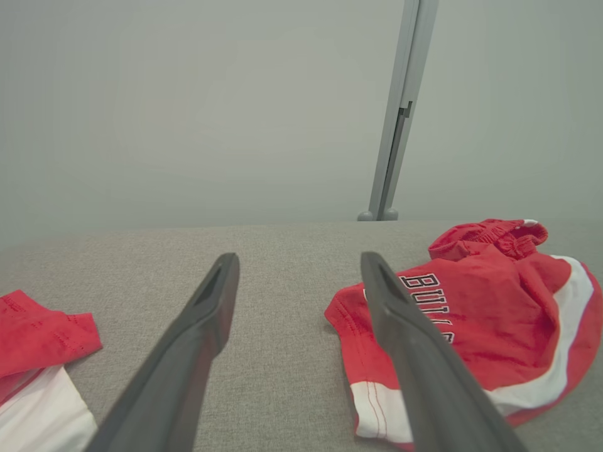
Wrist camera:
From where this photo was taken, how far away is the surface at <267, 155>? The depth is 70.0 cm.
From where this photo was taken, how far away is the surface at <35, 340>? The depth is 22.4 cm.
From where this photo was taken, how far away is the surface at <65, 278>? The depth is 33.7 cm.
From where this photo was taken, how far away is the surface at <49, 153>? The depth is 63.2 cm.
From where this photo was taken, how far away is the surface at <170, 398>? The depth is 5.9 cm.
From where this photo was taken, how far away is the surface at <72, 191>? The depth is 67.6 cm.
